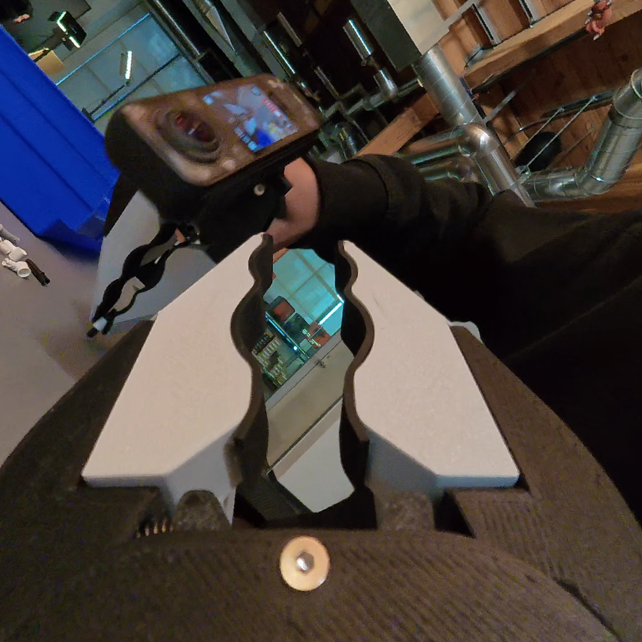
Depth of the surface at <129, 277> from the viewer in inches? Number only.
10.2
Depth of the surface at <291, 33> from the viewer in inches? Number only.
154.5
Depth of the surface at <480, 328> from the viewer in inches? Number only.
14.6
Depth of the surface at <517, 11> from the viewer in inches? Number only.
104.0
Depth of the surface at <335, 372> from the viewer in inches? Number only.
152.3
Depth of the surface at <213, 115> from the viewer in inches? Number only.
6.3
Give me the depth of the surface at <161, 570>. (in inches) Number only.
2.0
